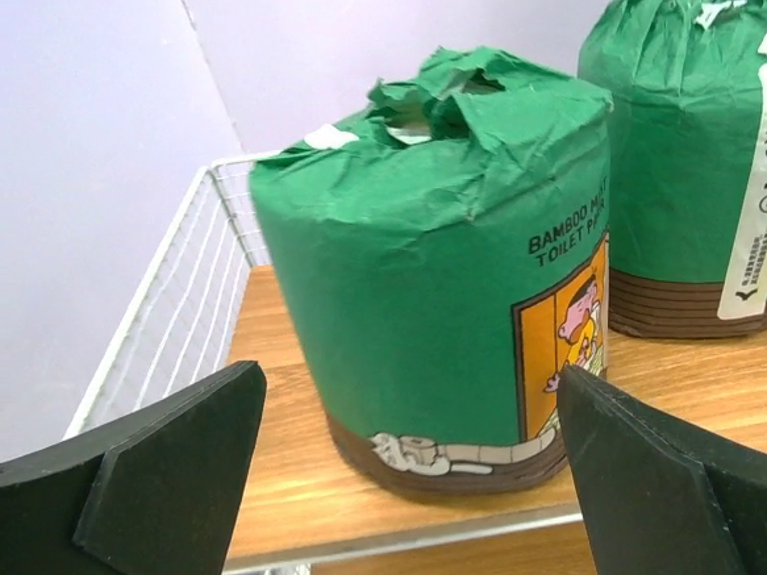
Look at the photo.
If the camera focused exactly on the green-wrapped paper towel roll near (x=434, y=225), would the green wrapping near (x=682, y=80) be blurred because it lies behind the focus or in front of the focus? behind the focus
Suppose the image is a map with north at the top. Is the green-wrapped paper towel roll north of the green wrapping? no
To touch the green wrapping, would the camera have to travel farther than the green-wrapped paper towel roll is from it? yes
To extend this photo's scene beyond the green wrapping, continuing away from the gripper, should I add canvas on the right or left edge? right
If the wrist camera rolled 180 degrees about its lens axis, on which side of the green wrapping would the green-wrapped paper towel roll appear, right or left? right
